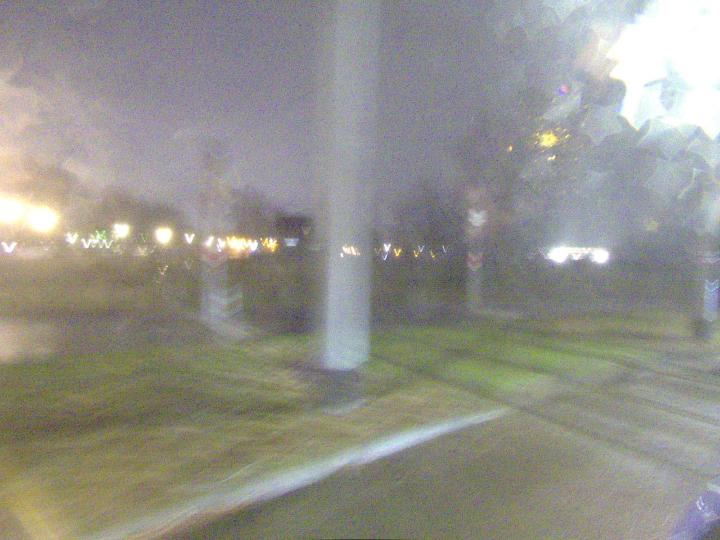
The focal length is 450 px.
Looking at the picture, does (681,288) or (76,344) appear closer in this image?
(76,344)

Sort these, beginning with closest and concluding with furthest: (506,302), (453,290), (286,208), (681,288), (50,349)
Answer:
(50,349) → (506,302) → (453,290) → (681,288) → (286,208)

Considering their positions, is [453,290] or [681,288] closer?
[453,290]

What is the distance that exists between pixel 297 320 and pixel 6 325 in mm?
5453

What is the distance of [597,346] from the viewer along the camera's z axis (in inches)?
305

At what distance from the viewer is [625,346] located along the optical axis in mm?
7828

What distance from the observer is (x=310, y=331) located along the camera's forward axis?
884 centimetres

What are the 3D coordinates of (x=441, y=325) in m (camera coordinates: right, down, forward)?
(1.86, 1.21, 10.18)

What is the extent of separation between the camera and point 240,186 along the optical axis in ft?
31.5

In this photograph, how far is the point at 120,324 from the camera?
28.8 feet

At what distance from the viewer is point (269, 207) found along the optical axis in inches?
1935

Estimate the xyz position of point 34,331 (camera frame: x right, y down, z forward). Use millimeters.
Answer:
(-5615, 1016, 7773)

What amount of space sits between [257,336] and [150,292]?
8613 millimetres

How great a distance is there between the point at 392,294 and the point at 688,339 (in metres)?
10.1

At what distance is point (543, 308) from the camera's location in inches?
534

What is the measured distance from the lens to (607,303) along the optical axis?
15.1m

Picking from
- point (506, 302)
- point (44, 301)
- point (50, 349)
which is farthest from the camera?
point (506, 302)

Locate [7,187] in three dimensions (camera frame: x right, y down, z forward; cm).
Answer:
(-5976, -1351, 7614)

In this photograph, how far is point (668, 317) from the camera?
38.9ft

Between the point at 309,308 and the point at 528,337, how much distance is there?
593 cm

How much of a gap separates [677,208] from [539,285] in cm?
1150

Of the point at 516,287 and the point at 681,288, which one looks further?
the point at 681,288

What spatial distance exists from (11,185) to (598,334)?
95489mm
